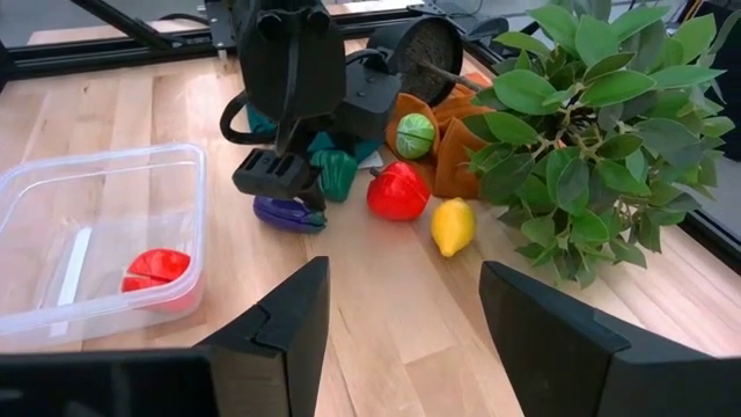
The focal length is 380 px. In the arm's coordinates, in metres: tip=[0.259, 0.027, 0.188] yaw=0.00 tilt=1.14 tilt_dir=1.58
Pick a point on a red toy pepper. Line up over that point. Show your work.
Red toy pepper: pixel (397, 190)
Spot straight below the gripper: below the picture
Offset right in the picture ≈ 0.018 m
Offset up in the picture ≈ 0.212 m
Picture right, in the arm's axes = (cos(yaw), sin(yaw)) = (cos(0.00), sin(0.00)) = (1.000, 0.000)
Picture up, in the arm's axes = (-sin(yaw), cos(yaw)) = (0.000, 1.000)
Move = offset right · picture right + offset up · picture up = 0.018 · (1.000, 0.000) + 0.212 · (0.000, 1.000) = (0.018, 0.212) m
New position = tip + move = (0.259, 0.027) + (0.018, 0.212) = (0.277, 0.239) m
Length of the move = √(0.018² + 0.212²) = 0.213 m
Lined up before the move (within 0.02 m)? 0.213 ≥ 0.02, so no
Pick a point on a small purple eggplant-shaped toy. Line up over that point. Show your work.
Small purple eggplant-shaped toy: pixel (290, 214)
Spot straight below the gripper: below the picture
Offset right in the picture ≈ -0.086 m
Offset up in the picture ≈ 0.192 m
Picture right, in the arm's axes = (cos(yaw), sin(yaw)) = (cos(0.00), sin(0.00)) = (1.000, 0.000)
Picture up, in the arm's axes = (-sin(yaw), cos(yaw)) = (0.000, 1.000)
Move = offset right · picture right + offset up · picture up = -0.086 · (1.000, 0.000) + 0.192 · (0.000, 1.000) = (-0.086, 0.192) m
New position = tip + move = (0.259, 0.027) + (-0.086, 0.192) = (0.173, 0.219) m
Length of the move = √((-0.086)² + 0.192²) = 0.210 m
Lined up before the move (within 0.02 m)? 0.210 ≥ 0.02, so no
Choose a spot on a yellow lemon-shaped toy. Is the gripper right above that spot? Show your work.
Yellow lemon-shaped toy: pixel (453, 226)
Spot straight below the gripper: below the picture
Offset right in the picture ≈ 0.069 m
Offset up in the picture ≈ 0.176 m
Picture right, in the arm's axes = (cos(yaw), sin(yaw)) = (cos(0.00), sin(0.00)) = (1.000, 0.000)
Picture up, in the arm's axes = (-sin(yaw), cos(yaw)) = (0.000, 1.000)
Move = offset right · picture right + offset up · picture up = 0.069 · (1.000, 0.000) + 0.176 · (0.000, 1.000) = (0.069, 0.176) m
New position = tip + move = (0.259, 0.027) + (0.069, 0.176) = (0.328, 0.203) m
Length of the move = √(0.069² + 0.176²) = 0.189 m
Lined up (within 0.02 m)? 0.189 ≥ 0.02, so no
